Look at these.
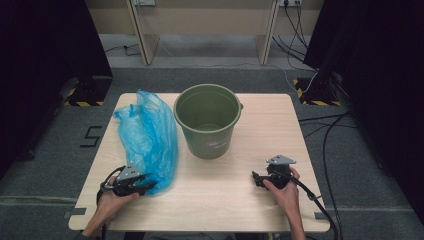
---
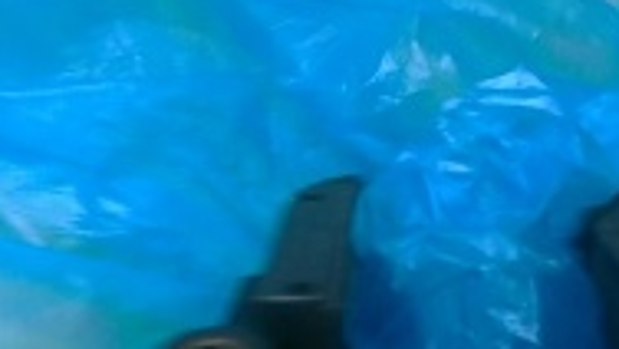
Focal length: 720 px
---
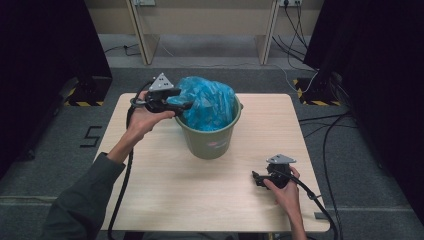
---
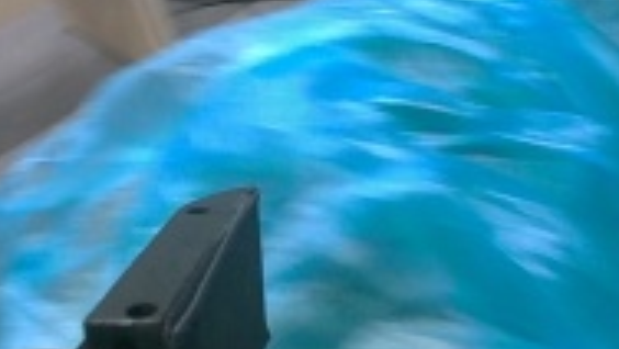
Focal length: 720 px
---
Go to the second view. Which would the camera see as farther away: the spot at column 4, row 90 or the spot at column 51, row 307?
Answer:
The spot at column 4, row 90
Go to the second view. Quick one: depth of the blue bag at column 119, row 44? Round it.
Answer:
0.14 m
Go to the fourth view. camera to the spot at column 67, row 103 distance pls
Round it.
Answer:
1.85 m
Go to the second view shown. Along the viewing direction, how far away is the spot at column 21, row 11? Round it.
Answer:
0.14 m
